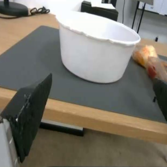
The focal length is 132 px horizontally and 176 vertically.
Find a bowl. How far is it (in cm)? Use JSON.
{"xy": [97, 49], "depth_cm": 29.0}
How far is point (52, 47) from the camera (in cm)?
44.3
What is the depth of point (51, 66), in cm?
35.4
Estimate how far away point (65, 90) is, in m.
0.295
